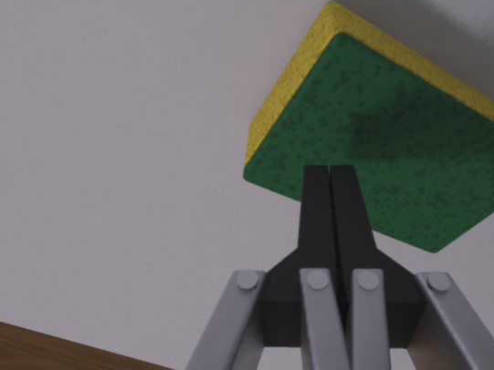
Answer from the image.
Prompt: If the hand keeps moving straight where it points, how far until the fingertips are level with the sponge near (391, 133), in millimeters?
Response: approximately 25 millimeters

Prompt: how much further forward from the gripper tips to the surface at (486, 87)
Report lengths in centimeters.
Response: approximately 6.4 centimeters

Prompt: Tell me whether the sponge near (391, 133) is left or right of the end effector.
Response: right

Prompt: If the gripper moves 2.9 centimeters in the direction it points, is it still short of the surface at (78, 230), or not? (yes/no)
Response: yes

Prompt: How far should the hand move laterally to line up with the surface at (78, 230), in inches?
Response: left by 5.7 inches

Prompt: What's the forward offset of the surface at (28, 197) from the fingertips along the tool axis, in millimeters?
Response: approximately 59 millimeters

